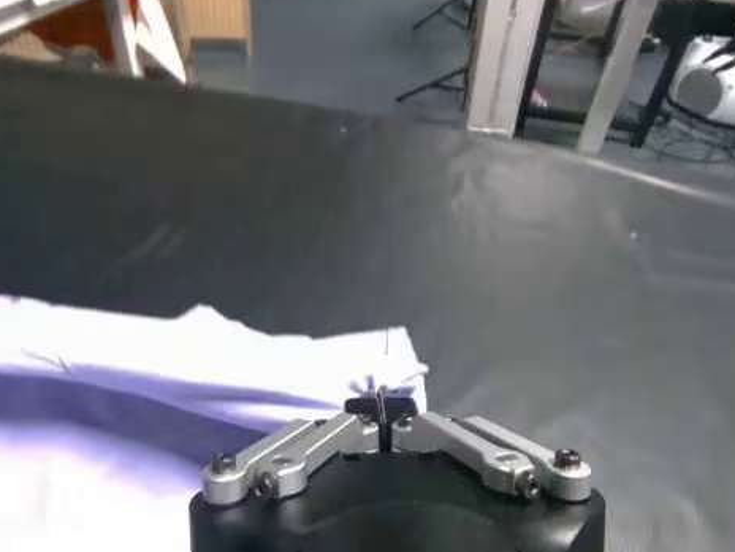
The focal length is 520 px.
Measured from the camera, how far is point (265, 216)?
0.426m

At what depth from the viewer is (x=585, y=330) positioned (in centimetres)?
35.5

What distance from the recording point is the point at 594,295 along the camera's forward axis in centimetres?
38.0

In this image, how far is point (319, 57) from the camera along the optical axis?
2722 mm

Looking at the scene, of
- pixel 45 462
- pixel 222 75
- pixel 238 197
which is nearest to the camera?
pixel 45 462

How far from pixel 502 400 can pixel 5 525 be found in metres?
0.267

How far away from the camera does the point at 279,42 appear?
2.860 metres

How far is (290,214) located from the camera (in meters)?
0.428

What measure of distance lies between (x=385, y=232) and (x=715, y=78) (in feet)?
8.074

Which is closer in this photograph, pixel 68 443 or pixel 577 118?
pixel 68 443

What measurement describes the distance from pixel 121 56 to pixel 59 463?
3.850ft

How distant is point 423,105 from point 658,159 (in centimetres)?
99.1

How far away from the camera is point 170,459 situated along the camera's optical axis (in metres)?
0.269

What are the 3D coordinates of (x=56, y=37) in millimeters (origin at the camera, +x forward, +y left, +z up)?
(1241, 758, 580)

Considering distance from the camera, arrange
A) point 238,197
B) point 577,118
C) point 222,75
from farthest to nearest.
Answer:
point 222,75 → point 577,118 → point 238,197

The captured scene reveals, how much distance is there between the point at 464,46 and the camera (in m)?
2.945

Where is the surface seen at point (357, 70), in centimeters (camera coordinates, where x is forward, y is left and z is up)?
(262.7, 5.3, 103.2)

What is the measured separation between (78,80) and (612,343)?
61.1cm

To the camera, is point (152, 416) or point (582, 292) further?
point (582, 292)

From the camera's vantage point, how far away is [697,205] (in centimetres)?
47.0

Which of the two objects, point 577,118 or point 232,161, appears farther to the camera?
point 577,118

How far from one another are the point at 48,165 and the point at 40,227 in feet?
0.304

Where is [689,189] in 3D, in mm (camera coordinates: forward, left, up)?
(489, -299, 80)
